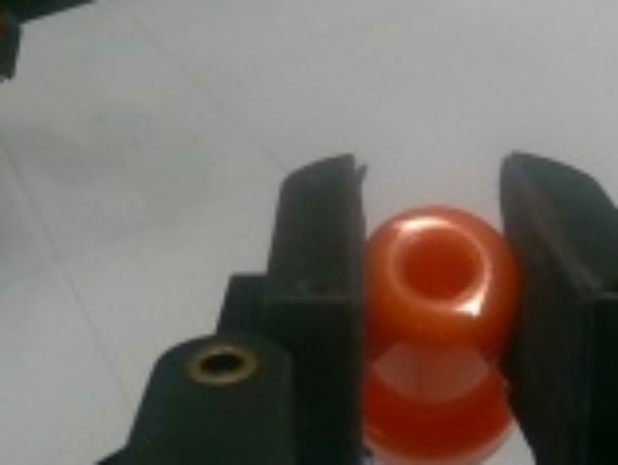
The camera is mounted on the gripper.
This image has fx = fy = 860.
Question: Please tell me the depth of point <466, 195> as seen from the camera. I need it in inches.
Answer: approximately 12.2 in

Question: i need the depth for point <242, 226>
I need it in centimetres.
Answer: approximately 31.9 cm

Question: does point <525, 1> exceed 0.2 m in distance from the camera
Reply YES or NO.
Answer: YES

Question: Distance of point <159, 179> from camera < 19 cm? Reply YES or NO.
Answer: NO

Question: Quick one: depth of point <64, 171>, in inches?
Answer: approximately 14.6 in

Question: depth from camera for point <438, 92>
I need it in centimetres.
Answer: approximately 37.1 cm

